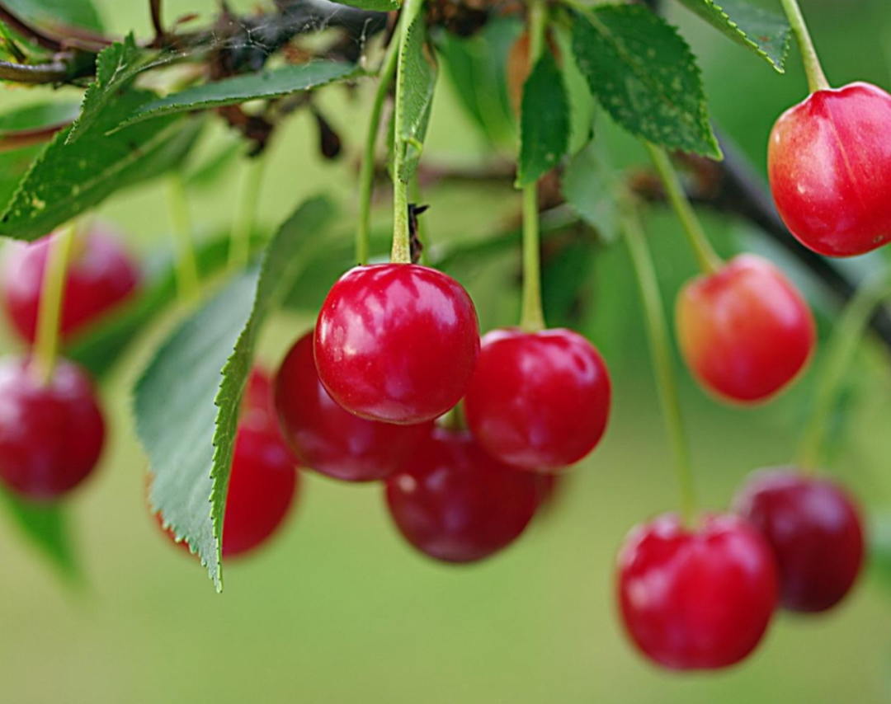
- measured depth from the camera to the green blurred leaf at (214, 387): 215 millimeters
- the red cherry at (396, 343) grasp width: 17 millimeters
